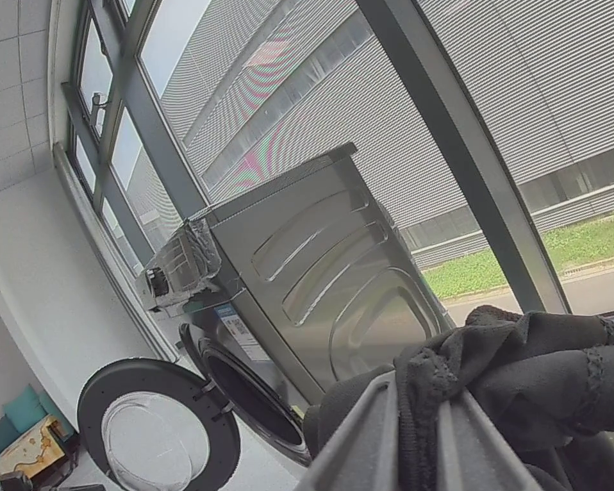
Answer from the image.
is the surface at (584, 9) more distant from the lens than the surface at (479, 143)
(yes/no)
no

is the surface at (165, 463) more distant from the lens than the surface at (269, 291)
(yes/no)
yes

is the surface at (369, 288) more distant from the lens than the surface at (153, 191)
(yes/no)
no

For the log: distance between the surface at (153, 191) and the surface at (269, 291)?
roughly 2.242 metres

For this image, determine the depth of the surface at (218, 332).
roughly 0.592 metres

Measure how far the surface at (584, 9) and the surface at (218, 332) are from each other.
roughly 0.942 metres

